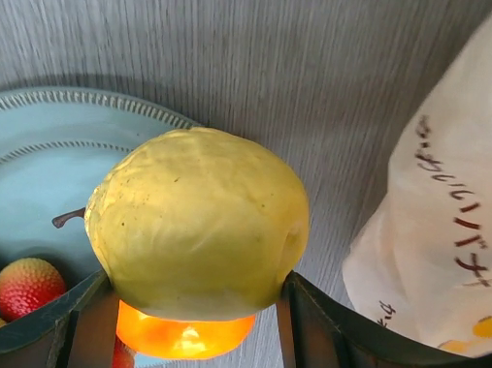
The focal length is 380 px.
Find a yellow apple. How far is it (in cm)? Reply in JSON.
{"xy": [194, 223], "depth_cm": 11.4}
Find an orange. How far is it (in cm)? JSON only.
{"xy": [184, 336], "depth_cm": 20.0}
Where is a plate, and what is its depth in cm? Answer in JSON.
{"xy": [6, 165], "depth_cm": 18.5}
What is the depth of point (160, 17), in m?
0.160
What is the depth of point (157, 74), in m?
0.175
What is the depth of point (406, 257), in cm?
16.6
